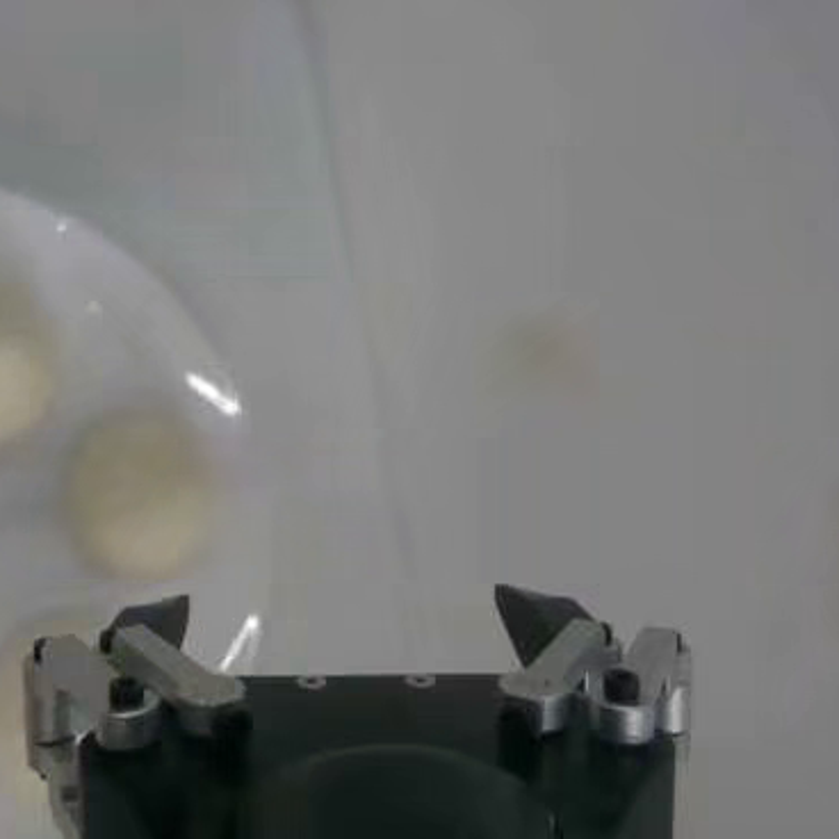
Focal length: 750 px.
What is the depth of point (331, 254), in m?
0.573
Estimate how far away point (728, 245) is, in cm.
39.8
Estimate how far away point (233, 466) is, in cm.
45.2
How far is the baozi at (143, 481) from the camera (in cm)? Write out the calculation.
Real size ≈ 8.8 cm
Opposite edges: (143, 416), (143, 577)
Size in the image = 577 - 416 = 161 px
Depth = focal length · real size / size in the image = 750 · 8.8 / 161 = 41.0 cm
